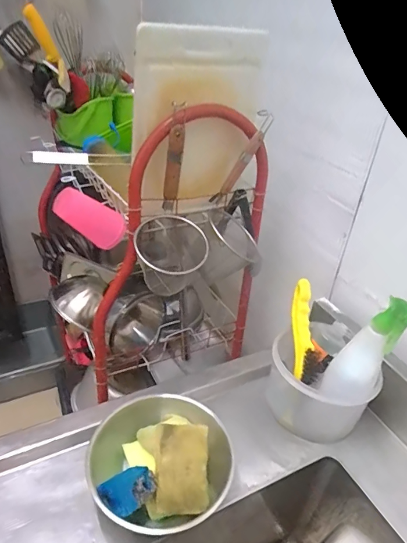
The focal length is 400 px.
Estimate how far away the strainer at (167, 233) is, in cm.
74.3
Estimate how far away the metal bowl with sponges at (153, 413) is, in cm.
56.4
